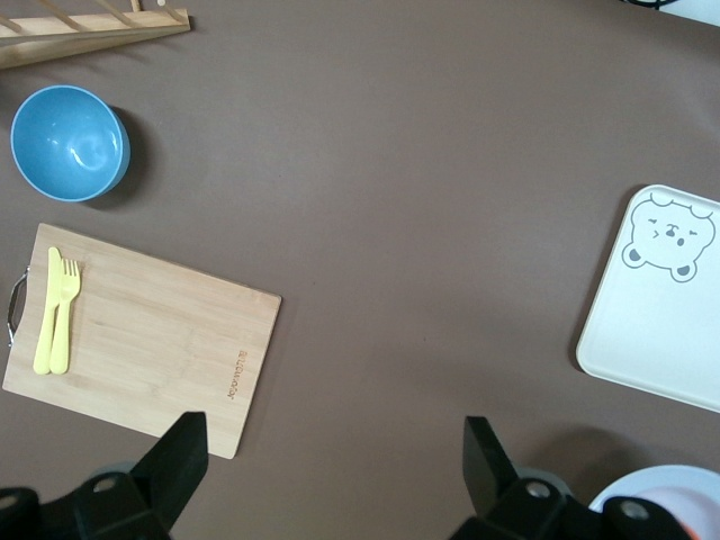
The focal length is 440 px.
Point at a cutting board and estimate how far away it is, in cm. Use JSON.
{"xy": [171, 338], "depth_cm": 57.9}
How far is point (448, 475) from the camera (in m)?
0.611
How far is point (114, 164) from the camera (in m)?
0.552
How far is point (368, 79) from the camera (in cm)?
55.6
